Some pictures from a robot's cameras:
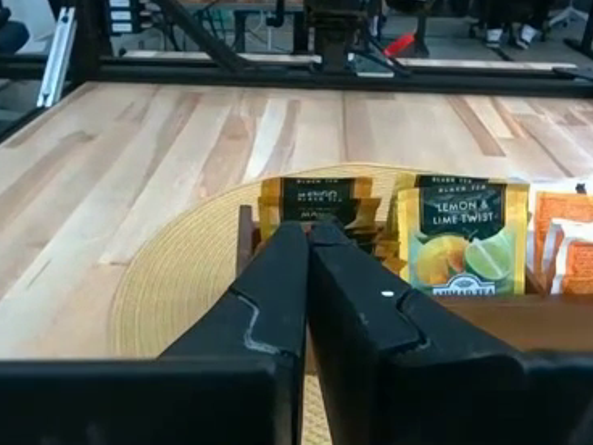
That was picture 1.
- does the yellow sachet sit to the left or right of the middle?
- right
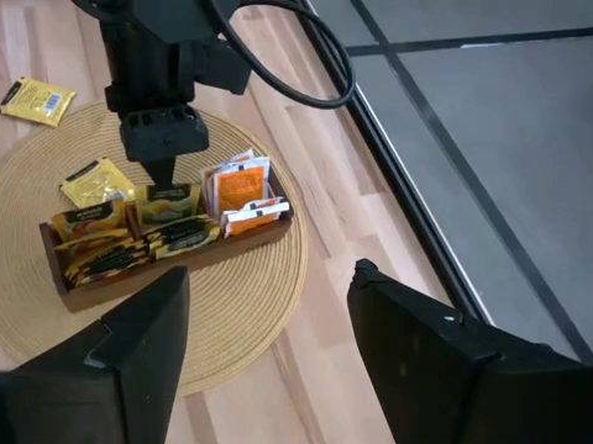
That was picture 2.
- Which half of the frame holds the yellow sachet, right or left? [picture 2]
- left
